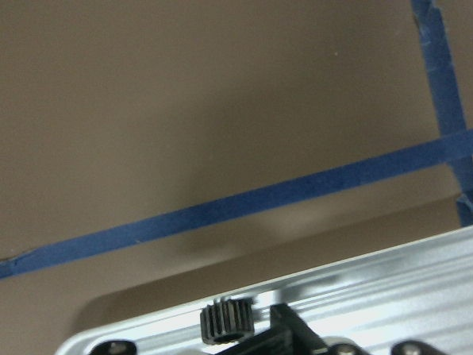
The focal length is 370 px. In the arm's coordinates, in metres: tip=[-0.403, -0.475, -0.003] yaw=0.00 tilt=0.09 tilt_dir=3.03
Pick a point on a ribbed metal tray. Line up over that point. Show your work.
Ribbed metal tray: at (436, 290)
Spot straight below the gripper: (282, 320)
Gap right in the image: about 0.063 m
Gap up in the image: about 0.018 m
Image right, in the arm's axes = (cos(yaw), sin(yaw)) = (cos(0.00), sin(0.00)) = (1.000, 0.000)
Image up, in the arm's axes = (-sin(yaw), cos(yaw)) = (0.000, 1.000)
Move = gap right * image right + gap up * image up = 0.063 * (1.000, 0.000) + 0.018 * (0.000, 1.000) = (0.063, 0.018) m
Target = tip + move = (-0.403, -0.475) + (0.063, 0.018) = (-0.340, -0.457) m
Distance to move = sqrt(0.063^2 + 0.018^2) = 0.066 m
Lined up before moving (within 0.02 m)? 0.066 >= 0.02, so no
